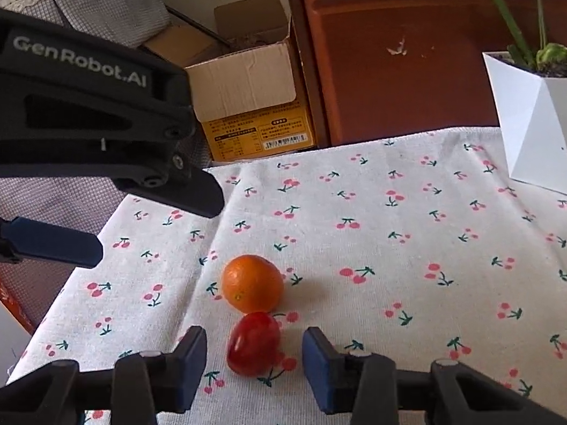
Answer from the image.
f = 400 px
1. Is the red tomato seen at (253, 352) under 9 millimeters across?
no
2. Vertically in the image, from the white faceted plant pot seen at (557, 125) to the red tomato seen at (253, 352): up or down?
down
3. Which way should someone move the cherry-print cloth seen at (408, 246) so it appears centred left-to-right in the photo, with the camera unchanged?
left
